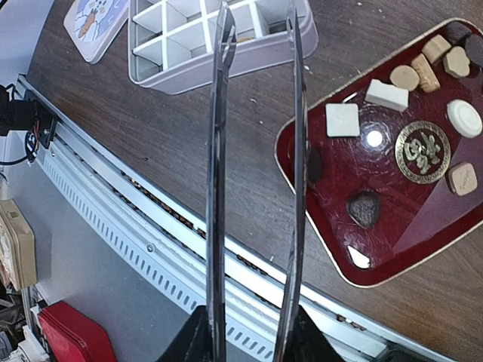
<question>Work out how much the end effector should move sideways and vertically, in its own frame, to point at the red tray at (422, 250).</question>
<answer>0.157 metres to the right, 0.046 metres down</answer>
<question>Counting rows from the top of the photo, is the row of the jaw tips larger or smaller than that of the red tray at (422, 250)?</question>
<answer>larger</answer>
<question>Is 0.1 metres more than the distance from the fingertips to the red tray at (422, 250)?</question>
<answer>no</answer>
